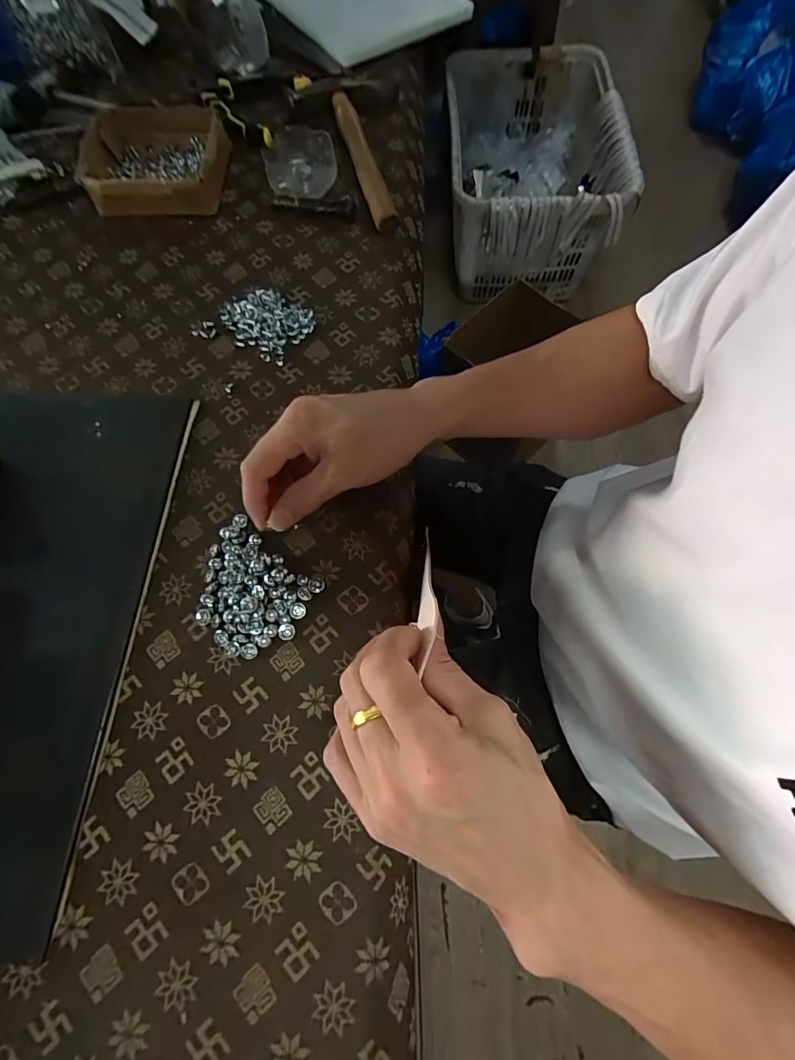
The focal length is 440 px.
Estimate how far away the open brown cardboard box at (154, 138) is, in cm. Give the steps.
Endpoints: (78, 158), (229, 158)
Real size: about 16.5 cm
Size in pixels = 229 - 78 = 151 px
Depth = focal length * real size / size in pixels = 440 * 16.5 / 151 = 48.1 cm
